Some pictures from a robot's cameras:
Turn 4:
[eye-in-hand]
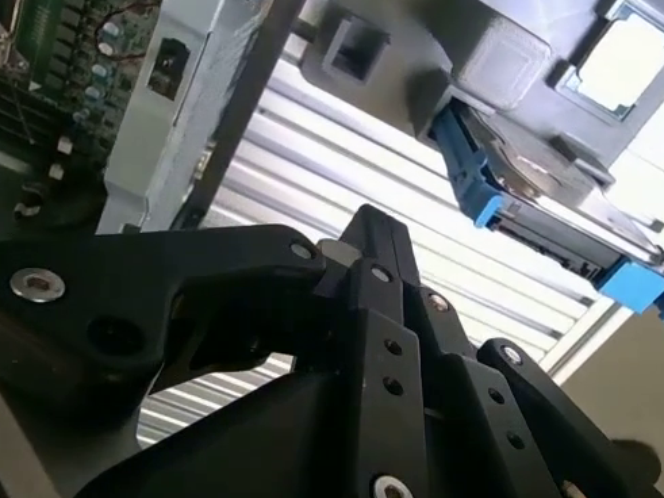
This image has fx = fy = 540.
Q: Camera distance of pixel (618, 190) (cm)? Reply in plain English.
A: 37.6 cm, roughly.
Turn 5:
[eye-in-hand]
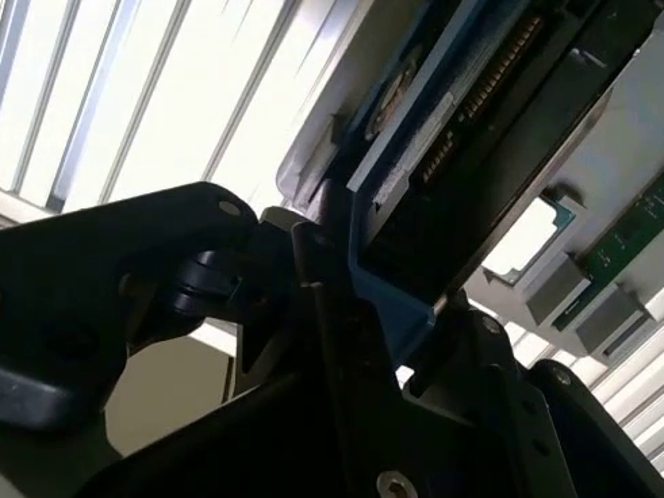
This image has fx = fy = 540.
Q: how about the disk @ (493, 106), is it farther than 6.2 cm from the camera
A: yes
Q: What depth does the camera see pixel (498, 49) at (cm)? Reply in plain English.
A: Approximately 11.2 cm.
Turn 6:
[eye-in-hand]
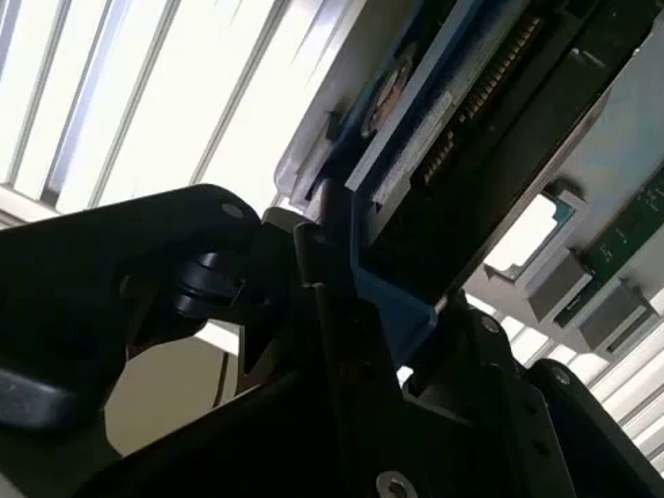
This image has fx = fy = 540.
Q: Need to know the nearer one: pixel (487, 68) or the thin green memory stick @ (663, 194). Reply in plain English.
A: Closer: pixel (487, 68)
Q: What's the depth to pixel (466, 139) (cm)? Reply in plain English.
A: Around 11.7 cm.
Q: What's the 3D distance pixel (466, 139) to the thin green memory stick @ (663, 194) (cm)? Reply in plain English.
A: 17.2 cm
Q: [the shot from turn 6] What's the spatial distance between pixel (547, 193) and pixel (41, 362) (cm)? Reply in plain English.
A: About 22.8 cm apart.
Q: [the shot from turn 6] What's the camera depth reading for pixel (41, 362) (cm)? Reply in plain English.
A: The camera is 6.7 cm from pixel (41, 362).
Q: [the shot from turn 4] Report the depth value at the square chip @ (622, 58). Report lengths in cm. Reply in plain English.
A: About 31.0 cm from the camera.
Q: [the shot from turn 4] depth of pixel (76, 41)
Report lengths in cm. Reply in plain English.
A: 31.9 cm, roughly.
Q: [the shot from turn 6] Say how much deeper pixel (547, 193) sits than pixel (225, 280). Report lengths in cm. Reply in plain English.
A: That's about 13.7 cm.
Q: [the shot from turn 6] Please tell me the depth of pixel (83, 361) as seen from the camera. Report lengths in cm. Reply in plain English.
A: Somewhere near 7.0 cm.
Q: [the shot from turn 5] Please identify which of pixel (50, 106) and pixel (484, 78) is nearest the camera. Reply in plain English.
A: It looks like pixel (484, 78) is nearer.
